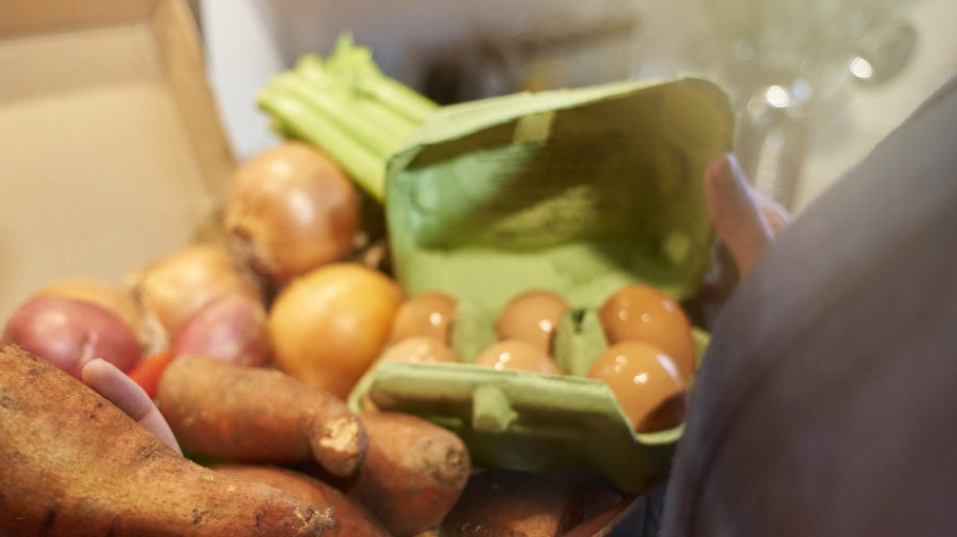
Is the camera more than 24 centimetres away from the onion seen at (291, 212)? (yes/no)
Yes
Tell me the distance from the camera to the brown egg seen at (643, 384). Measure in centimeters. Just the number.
39.5
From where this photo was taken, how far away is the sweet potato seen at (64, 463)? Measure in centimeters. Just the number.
27.5
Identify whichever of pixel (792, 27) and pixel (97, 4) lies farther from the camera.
pixel (792, 27)
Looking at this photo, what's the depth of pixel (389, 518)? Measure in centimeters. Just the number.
37.4
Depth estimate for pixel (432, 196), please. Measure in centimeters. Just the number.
48.4
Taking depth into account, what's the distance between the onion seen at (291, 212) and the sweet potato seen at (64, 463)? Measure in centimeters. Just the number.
28.0
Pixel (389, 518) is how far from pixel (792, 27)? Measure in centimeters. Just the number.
61.4
